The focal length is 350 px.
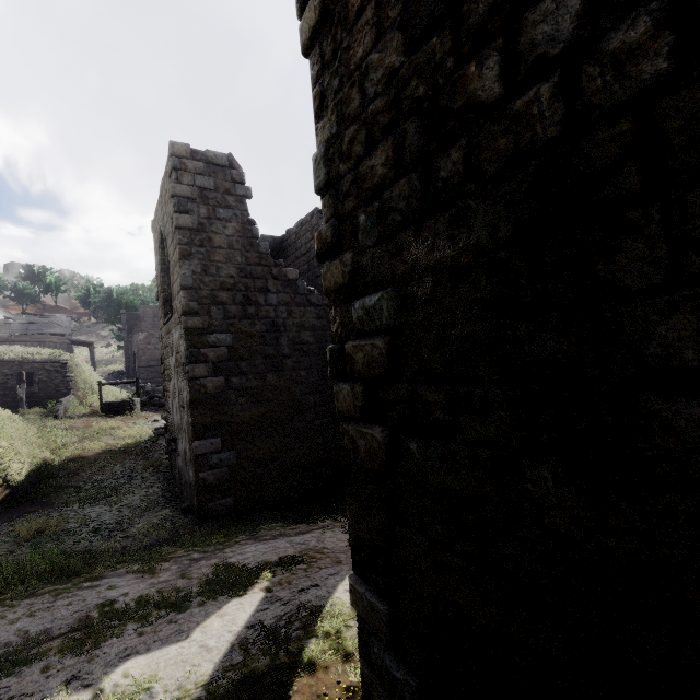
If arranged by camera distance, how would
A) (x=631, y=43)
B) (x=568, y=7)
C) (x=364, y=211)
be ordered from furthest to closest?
(x=364, y=211)
(x=568, y=7)
(x=631, y=43)

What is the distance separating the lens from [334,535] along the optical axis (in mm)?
8391

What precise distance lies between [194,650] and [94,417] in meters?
18.9

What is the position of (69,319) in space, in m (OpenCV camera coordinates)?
(-33.52, -3.59, 41.81)

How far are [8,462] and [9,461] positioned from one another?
1.66 ft

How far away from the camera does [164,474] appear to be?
13852 mm

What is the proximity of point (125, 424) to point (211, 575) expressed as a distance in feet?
51.0

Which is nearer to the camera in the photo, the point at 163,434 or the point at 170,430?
the point at 170,430

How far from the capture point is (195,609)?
5582 mm

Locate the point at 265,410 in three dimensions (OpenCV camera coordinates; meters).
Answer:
(-2.57, 1.84, 10.59)

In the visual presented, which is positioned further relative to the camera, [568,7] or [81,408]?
[81,408]

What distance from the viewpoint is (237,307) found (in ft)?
34.0

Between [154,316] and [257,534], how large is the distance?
43643 millimetres

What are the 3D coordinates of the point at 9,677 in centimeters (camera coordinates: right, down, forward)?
(-418, 402, 430)

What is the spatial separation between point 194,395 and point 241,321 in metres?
2.48

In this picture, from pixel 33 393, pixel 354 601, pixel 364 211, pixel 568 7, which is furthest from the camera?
pixel 33 393

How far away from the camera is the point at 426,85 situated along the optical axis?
2.54 m

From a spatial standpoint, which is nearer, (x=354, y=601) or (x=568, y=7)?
(x=568, y=7)

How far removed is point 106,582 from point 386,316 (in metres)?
7.29

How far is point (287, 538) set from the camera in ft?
26.6

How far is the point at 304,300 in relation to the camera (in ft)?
38.1

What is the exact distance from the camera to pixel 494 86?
2092mm

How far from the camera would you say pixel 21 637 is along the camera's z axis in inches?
197
